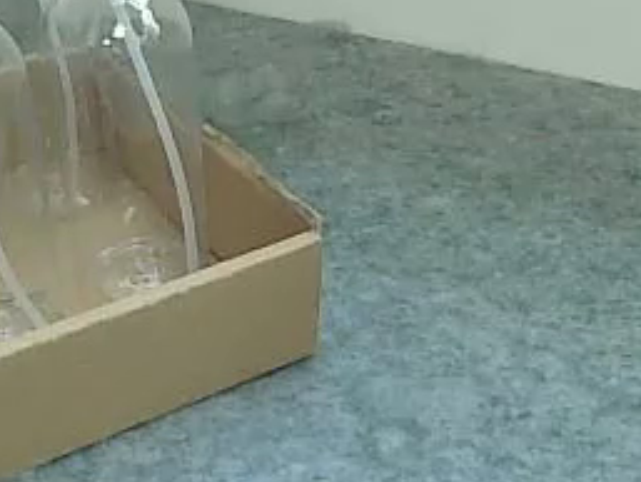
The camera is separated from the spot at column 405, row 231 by 37 cm.
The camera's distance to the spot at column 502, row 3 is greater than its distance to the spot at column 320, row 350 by 15 cm.
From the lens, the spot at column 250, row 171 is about 32 cm away.
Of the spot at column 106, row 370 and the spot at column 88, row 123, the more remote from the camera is the spot at column 88, row 123.
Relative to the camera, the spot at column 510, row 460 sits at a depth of 29 cm.
